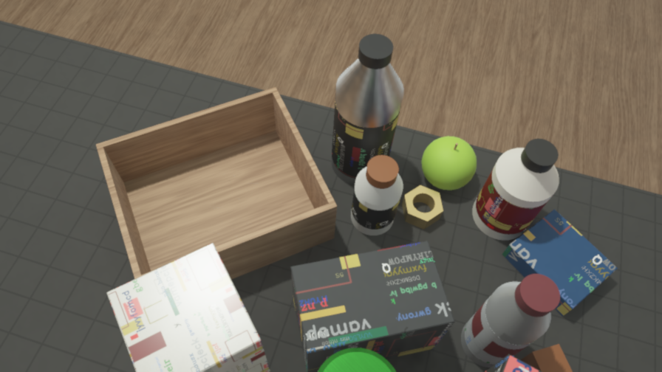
1. Which has the larger depth value, the box @ 371,303 or the bottle @ 376,195?
The bottle.
2. Length of the straight line joining the box @ 371,303 and the bottle @ 376,195, in meters?
0.114 m.
3. What's the camera depth reading for pixel 438,87, in meters?
1.731 m.
